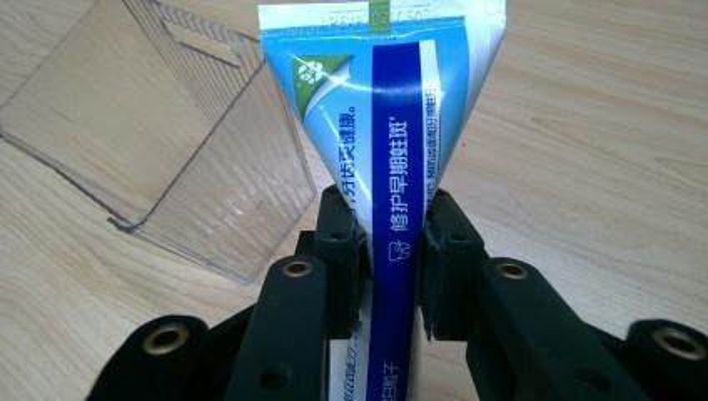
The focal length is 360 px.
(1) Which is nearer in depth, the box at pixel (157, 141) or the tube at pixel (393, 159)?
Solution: The tube
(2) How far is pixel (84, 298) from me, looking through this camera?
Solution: Around 234 millimetres
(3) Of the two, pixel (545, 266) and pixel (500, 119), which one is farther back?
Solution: Pixel (500, 119)
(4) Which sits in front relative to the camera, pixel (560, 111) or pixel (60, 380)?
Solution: Pixel (60, 380)
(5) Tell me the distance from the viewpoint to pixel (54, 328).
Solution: Around 228 millimetres
